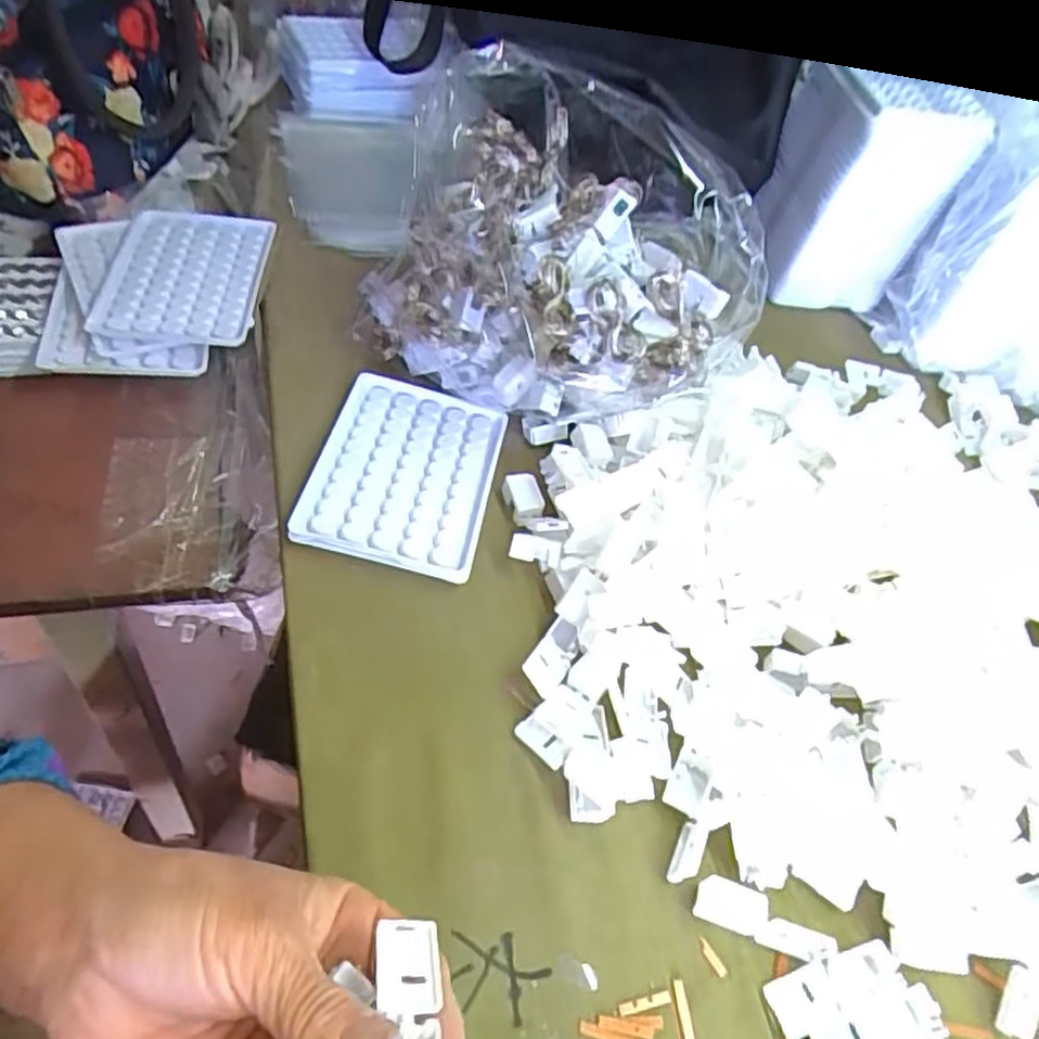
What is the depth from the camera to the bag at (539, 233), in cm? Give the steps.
Opposite edges: (411, 183), (760, 316)
True span across the line of sight ≈ 22.3 cm
Span in the image = √((760 − 411)² + (316 − 183)²) = 373 px
Focal length ≈ 750 px
Distance from the camera = focal length × true span ÷ span in the image = 750 × 22.3 ÷ 373 = 44.8 cm
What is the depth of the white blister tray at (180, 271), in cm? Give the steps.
Opposite edges: (86, 330), (274, 222)
True span across the line of sight ≈ 14.1 cm
Span in the image = √((274 − 86)² + (330 − 222)²) = 217 px
Distance from the camera = focal length × true span ÷ span in the image = 750 × 14.1 ÷ 217 = 48.7 cm
